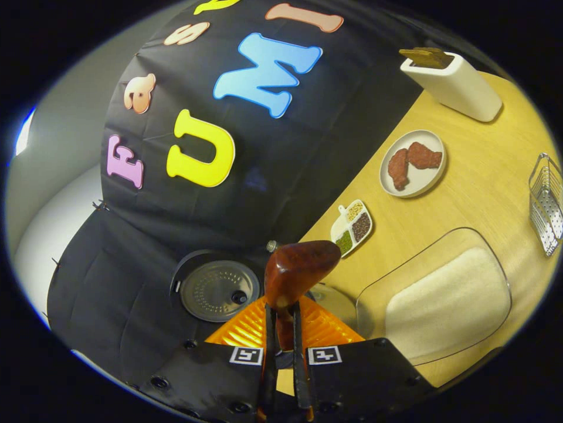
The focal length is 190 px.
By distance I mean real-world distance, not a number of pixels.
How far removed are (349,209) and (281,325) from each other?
560mm

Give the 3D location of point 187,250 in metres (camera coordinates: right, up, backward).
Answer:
(-0.595, -0.276, -1.060)

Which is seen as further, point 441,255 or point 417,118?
point 417,118

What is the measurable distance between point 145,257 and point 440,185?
4.693 ft

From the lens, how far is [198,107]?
61.0cm

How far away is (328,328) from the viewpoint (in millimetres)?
85

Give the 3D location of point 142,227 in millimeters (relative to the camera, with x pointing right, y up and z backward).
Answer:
(-955, -114, -1026)

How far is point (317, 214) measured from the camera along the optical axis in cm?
83.7

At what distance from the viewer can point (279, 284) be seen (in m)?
0.085

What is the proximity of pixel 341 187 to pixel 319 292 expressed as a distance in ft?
1.748

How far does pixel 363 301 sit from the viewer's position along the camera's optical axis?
0.358 m

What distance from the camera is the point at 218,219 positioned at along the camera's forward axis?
35.99 inches

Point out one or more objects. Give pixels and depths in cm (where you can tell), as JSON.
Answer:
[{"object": "white chopstick holder", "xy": [452, 85]}, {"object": "wire rack", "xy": [547, 202]}, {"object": "spoon", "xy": [297, 268], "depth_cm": 7.8}]

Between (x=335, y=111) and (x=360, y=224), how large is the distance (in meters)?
0.460

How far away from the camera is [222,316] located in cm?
40.0

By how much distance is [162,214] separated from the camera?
94.8 centimetres

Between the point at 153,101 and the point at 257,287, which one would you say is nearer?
the point at 257,287

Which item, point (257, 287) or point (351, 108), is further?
point (351, 108)
